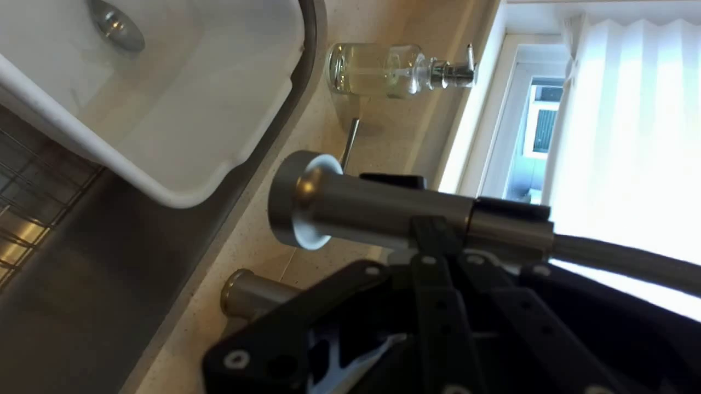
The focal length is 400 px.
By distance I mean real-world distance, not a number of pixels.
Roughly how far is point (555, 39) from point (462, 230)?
0.753 metres

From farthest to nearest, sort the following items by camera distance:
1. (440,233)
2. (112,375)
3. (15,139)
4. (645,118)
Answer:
(645,118) > (15,139) > (112,375) > (440,233)

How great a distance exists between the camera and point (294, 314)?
3.93 inches

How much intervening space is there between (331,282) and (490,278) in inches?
1.83

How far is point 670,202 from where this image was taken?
0.527 metres

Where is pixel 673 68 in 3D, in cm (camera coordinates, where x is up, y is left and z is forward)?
(20.3, -49.9, 62.7)

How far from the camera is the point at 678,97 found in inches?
23.40

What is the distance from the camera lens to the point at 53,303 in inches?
16.75

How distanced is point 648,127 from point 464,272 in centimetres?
62.2

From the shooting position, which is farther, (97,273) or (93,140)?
(97,273)

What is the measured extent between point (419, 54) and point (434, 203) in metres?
0.378

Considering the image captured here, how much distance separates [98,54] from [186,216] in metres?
0.214

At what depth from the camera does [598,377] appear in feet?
0.239

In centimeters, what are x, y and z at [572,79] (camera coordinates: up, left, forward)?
(19.4, -35.5, 65.0)

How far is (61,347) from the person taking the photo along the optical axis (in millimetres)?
393

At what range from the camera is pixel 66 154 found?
0.467 m

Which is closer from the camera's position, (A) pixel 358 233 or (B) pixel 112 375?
(A) pixel 358 233

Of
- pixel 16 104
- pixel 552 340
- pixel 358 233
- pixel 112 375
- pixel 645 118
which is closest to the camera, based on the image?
pixel 552 340

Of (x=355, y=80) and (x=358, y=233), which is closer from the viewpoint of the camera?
(x=358, y=233)

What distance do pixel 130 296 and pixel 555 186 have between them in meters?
0.543

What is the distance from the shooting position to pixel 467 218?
0.539ft

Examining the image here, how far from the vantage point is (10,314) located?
1.407 ft

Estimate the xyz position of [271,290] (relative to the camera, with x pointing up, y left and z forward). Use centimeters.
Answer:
(-9.6, 8.5, 41.8)
